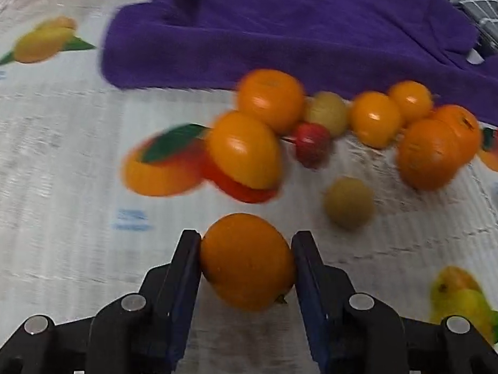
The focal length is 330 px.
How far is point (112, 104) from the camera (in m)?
0.19
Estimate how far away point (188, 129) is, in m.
0.18
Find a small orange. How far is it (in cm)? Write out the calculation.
Pixel: (248, 261)
Edges: (211, 286), (284, 237)
Apparent size = √((284 − 211)² + (286 − 237)²) = 88 px
Physical size ≈ 2.9 cm
Depth = focal length × physical size / apparent size = 330 × 2.9 / 88 = 10.9 cm
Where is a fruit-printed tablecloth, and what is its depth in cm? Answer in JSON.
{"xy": [36, 191], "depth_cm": 14.4}
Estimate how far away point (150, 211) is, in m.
0.15
